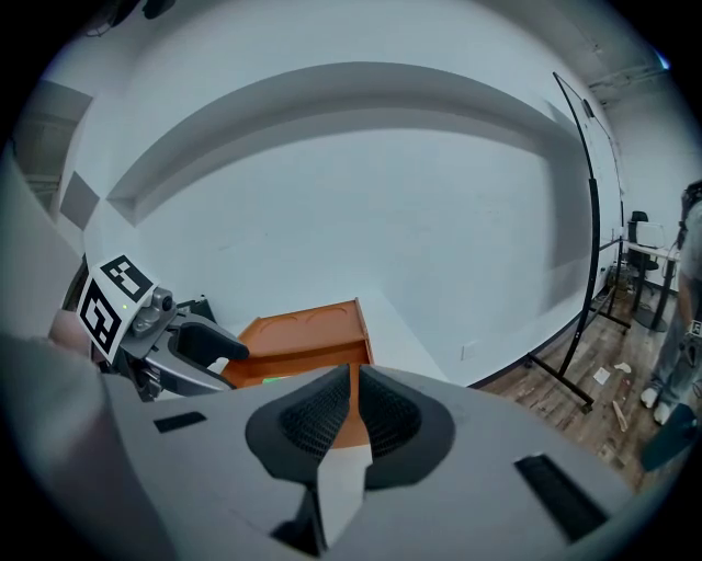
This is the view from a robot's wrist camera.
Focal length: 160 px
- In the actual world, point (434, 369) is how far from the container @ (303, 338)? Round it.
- 23 cm
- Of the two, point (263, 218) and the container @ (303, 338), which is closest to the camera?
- the container @ (303, 338)
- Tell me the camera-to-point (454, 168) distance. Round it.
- 54 cm
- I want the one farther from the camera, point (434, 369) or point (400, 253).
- point (400, 253)
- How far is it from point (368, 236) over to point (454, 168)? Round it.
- 47 cm
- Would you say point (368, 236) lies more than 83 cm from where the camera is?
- no
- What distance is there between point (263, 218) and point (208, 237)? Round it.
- 25 cm
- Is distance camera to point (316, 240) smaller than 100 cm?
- yes
